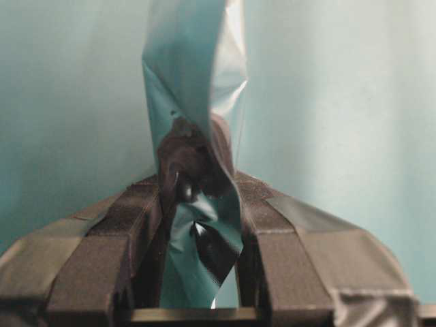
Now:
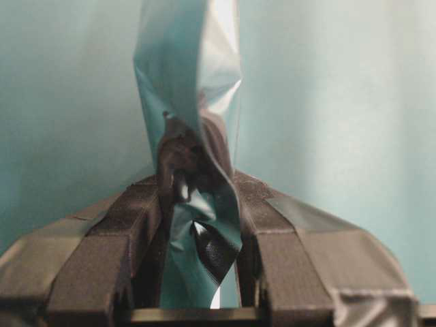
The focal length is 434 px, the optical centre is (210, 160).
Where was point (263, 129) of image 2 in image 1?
[263, 134]
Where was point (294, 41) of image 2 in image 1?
[294, 48]
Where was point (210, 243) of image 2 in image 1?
[210, 244]
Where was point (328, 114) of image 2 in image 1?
[327, 120]
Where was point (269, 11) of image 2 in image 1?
[269, 17]
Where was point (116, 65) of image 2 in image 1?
[117, 67]
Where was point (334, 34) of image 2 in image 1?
[333, 41]
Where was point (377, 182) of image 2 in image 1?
[375, 188]
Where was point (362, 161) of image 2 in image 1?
[360, 167]
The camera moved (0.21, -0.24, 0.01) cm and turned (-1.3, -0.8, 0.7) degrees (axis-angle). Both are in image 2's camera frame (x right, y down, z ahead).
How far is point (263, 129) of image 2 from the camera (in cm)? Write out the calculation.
In image 1: (263, 134)
Lens distortion: small
Corrected for the turn = (263, 134) rotated by (1.3, 0.8, -0.7) degrees = (269, 123)
Disparity in x = 269 - 263 = 6 px, too small to triangulate
Depth: about 17.0 cm
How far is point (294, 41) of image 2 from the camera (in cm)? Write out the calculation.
In image 1: (294, 48)
Lens distortion: small
Corrected for the turn = (294, 48) rotated by (1.3, 0.8, -0.7) degrees = (299, 36)
Disparity in x = 299 - 294 = 5 px, too small to triangulate
Depth: about 19.1 cm
